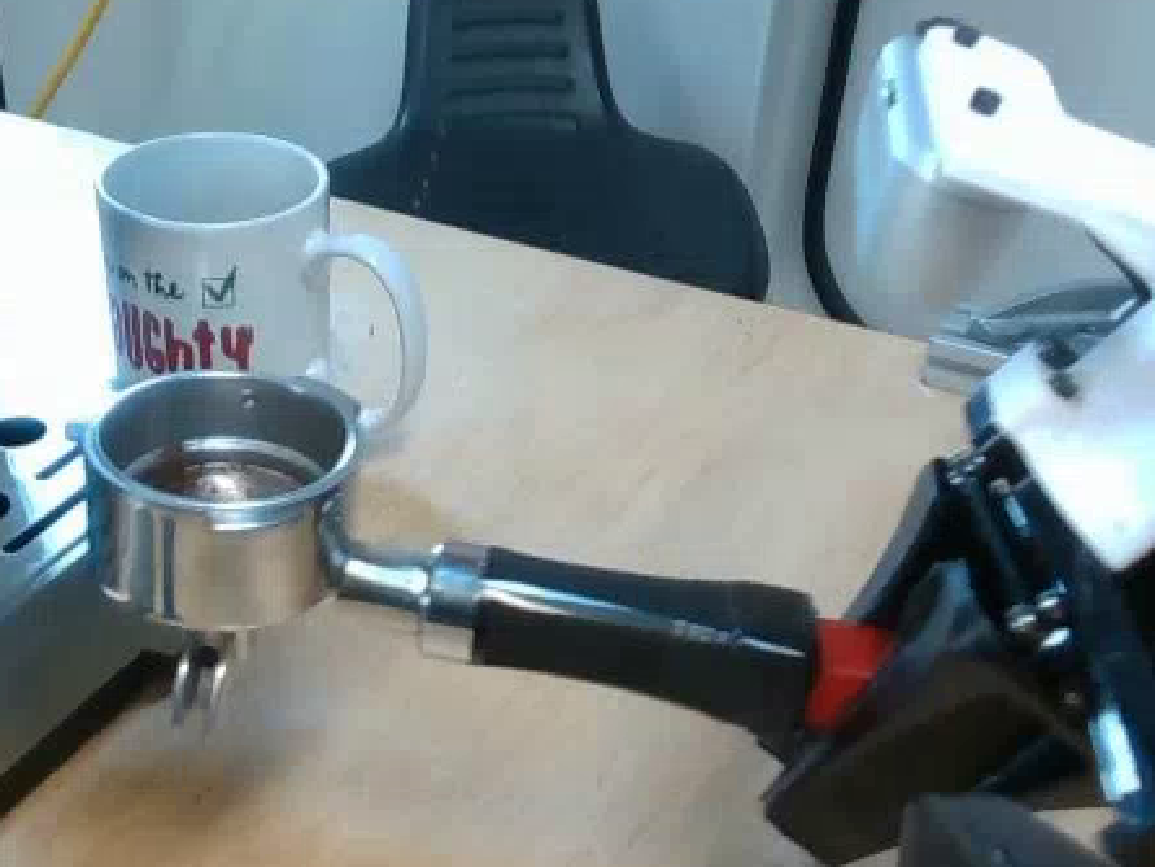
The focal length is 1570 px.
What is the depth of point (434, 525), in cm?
54.4
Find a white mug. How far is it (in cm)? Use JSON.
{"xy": [219, 242], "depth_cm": 51.9}
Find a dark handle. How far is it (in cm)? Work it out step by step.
Location: (720, 647)
Opposite edges: (481, 591), (813, 674)
Size in the image = √((813 - 481)² + (674 - 591)²) = 342 px
Actual size ≈ 7.1 cm
Depth = focal length × actual size / size in the image = 1570 × 7.1 / 342 = 32.6 cm
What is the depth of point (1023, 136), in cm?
26.8
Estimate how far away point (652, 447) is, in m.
0.58
